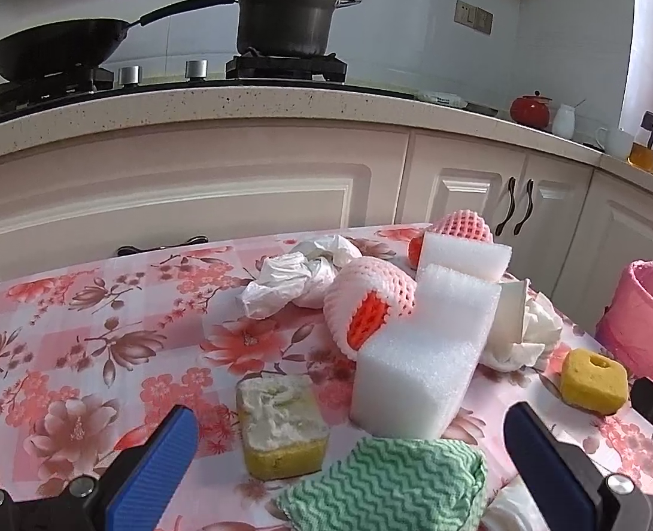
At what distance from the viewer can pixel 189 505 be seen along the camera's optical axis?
0.553 ft

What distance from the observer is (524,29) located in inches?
41.28

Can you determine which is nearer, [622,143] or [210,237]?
[210,237]

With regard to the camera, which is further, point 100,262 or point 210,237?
point 210,237

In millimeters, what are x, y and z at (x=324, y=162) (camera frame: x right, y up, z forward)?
(-5, 146, 509)

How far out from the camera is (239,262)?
0.43m

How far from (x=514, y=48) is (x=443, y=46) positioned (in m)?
0.35

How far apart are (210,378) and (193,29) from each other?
918 millimetres

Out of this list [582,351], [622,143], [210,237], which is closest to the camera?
[582,351]

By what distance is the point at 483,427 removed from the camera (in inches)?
9.27

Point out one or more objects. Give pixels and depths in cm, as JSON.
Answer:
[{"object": "white wrapper", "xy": [512, 516], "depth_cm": 14.7}]

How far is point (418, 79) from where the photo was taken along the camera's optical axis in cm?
107.5

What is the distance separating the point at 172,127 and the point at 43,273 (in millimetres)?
249

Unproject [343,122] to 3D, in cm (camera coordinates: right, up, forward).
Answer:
(2.2, 19.9, 48.5)

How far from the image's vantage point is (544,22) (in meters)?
0.96

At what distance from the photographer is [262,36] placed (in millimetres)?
586

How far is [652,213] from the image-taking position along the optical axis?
60.5 cm

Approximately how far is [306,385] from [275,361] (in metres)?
0.06
